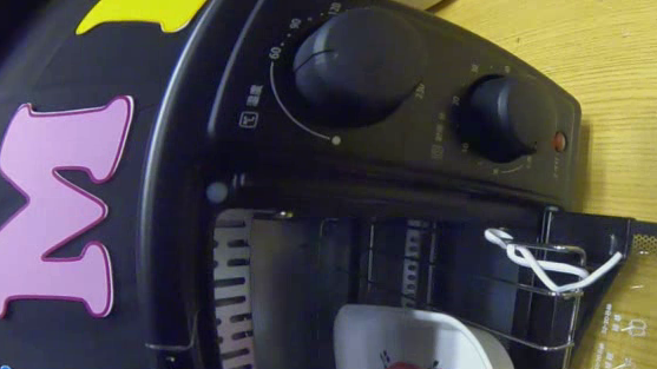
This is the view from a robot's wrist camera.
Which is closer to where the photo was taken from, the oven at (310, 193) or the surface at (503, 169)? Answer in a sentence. That's the oven at (310, 193).
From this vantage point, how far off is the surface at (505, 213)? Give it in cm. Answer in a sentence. I'd estimate 14.3 centimetres.
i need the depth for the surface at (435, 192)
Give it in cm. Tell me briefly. 13.0 centimetres from the camera.
